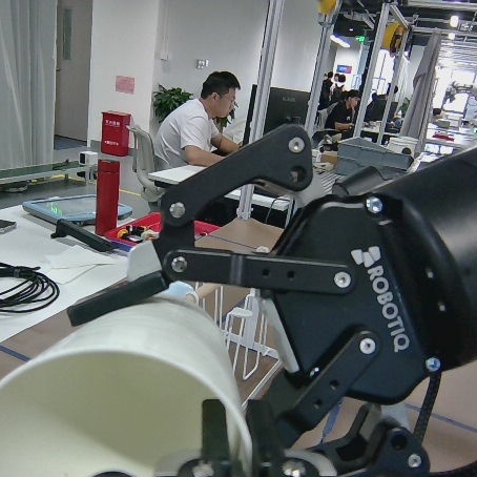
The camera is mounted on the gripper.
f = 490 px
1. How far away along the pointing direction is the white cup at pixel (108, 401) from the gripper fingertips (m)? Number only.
0.023
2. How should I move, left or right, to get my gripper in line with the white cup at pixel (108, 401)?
left
